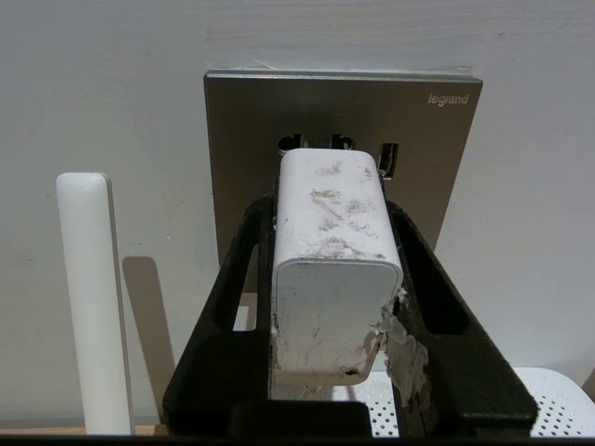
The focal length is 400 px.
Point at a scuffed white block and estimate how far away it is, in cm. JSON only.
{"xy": [336, 267], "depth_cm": 9.3}
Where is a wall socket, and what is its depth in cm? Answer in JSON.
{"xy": [392, 113], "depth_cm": 12.6}
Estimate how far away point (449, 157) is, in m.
0.136
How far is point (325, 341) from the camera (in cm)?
10.6
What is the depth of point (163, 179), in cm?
14.4
